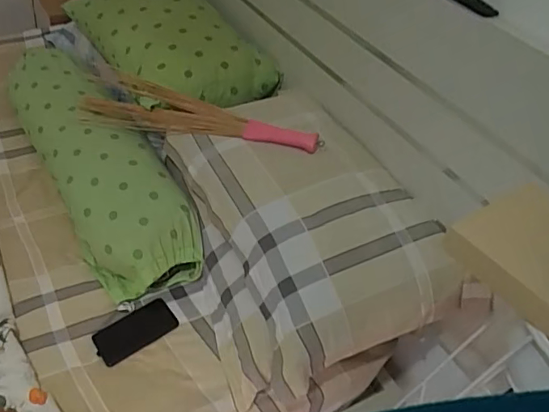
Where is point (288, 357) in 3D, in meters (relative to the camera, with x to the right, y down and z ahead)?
(0.020, 0.260, 0.883)

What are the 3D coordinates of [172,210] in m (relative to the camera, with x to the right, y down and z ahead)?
(-0.220, 0.011, 1.046)

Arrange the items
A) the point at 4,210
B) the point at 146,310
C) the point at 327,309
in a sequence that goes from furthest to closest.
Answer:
the point at 4,210
the point at 146,310
the point at 327,309

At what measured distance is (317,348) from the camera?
0.895 m

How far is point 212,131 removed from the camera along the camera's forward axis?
1.109m

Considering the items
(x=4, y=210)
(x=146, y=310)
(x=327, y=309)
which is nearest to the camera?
(x=327, y=309)

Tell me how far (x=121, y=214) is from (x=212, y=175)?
21.2cm

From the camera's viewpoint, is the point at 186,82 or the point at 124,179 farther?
the point at 186,82

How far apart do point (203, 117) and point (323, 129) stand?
0.269m

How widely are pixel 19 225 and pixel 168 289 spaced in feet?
1.300

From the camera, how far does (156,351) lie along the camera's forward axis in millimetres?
957

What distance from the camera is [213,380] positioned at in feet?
3.081

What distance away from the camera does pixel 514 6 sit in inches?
46.93

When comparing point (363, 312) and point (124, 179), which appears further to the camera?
point (124, 179)

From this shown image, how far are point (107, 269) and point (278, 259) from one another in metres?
0.381

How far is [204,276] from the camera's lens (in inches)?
41.70

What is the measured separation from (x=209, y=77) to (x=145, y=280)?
55.3 centimetres

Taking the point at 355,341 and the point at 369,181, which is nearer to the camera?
the point at 355,341

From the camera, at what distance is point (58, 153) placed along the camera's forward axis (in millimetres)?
1155

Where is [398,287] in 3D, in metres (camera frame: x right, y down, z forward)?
(0.212, 0.143, 0.931)

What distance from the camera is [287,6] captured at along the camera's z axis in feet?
3.974

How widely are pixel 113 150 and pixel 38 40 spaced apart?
810 mm

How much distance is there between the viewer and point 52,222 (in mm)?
1115
